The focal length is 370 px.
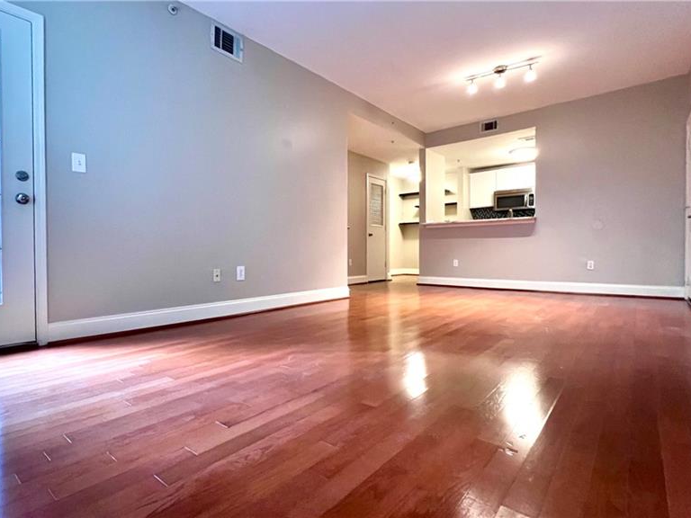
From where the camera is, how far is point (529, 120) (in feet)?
16.5

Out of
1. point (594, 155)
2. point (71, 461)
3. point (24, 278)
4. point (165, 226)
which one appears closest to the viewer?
point (71, 461)

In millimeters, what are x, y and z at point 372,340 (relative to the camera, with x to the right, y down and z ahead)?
(146, 472, 2192)

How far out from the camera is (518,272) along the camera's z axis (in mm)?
5191

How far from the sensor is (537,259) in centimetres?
507

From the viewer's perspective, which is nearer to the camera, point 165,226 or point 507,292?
point 165,226

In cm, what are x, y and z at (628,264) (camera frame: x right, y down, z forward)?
(315, 7, 454)

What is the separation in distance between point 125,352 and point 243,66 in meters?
2.38

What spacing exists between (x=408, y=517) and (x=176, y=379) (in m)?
1.10

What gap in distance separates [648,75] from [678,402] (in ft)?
13.5

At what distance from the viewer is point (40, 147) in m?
1.88

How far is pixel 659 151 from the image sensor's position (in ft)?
14.2

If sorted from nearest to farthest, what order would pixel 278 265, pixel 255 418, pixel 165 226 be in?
pixel 255 418 → pixel 165 226 → pixel 278 265

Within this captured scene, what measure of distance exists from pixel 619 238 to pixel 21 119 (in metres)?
5.55

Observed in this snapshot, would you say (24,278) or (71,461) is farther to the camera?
(24,278)

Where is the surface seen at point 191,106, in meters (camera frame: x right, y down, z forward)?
(-1.12, -1.10, 2.61)

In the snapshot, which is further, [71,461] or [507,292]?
[507,292]

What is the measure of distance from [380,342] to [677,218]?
399 centimetres

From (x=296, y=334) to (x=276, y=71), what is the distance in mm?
2379

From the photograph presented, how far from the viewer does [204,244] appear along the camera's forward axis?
271cm

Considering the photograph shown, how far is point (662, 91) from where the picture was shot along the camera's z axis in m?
4.28

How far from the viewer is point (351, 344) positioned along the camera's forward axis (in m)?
2.08

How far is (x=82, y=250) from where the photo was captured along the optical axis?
2057 millimetres
